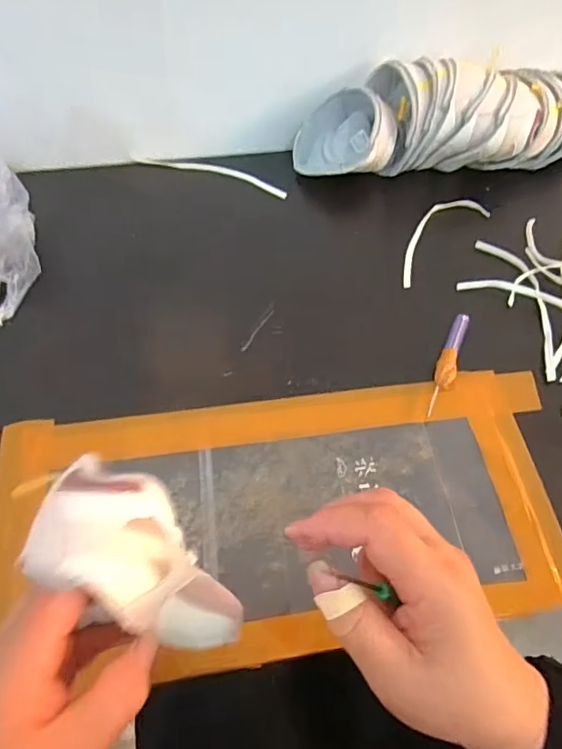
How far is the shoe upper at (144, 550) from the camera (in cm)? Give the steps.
Edge pixels: (25, 539), (242, 617)
Actual size ≈ 12.5 cm
Apparent size = sqrt((242 - 25)^2 + (617 - 539)^2) = 231 px
Focal length ≈ 510 px
Distance from the camera = focal length * actual size / apparent size = 510 * 12.5 / 231 = 27.6 cm
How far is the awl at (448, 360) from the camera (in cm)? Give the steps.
Edge pixels: (455, 318), (429, 419)
Actual size ≈ 9.6 cm
Apparent size = sqrt((455 - 429)^2 + (419 - 318)^2) = 104 px
Distance from the camera = focal length * actual size / apparent size = 510 * 9.6 / 104 = 47.1 cm
